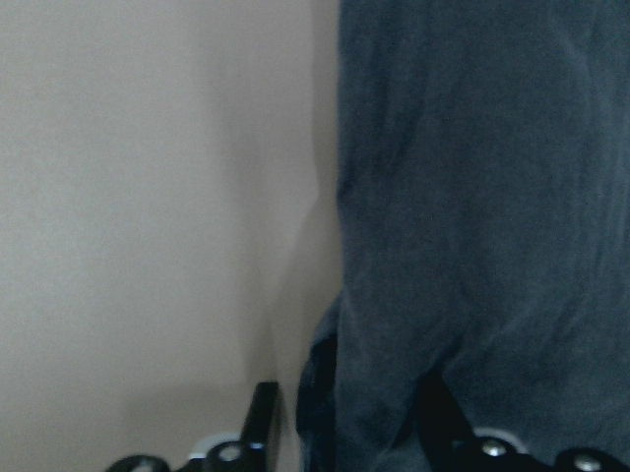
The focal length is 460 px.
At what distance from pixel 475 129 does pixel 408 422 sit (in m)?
0.097

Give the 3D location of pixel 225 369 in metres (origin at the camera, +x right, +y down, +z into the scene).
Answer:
(-0.032, 0.046, 0.162)

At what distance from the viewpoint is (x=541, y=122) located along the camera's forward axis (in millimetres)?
148

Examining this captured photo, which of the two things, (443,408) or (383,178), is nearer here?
(443,408)

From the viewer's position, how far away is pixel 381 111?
0.482ft

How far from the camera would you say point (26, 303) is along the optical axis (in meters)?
0.151

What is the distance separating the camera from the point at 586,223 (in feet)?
0.502

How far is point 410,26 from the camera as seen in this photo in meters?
0.144

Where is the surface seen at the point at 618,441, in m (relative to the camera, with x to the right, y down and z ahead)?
(0.108, 0.072, 0.162)

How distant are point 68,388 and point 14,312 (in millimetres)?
32

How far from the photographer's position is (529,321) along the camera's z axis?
0.501ft

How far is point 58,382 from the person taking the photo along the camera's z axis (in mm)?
156

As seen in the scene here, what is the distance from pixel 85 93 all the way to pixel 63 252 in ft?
0.168

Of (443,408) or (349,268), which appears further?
(349,268)

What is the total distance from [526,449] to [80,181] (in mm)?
175

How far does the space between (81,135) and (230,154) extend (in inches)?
1.84

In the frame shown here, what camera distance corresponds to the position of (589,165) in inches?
5.94

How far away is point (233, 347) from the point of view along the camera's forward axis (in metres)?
0.161

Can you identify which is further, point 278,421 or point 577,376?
point 577,376

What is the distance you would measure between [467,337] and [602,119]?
0.277 feet

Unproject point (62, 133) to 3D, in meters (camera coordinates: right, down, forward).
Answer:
(-0.080, -0.033, 0.144)
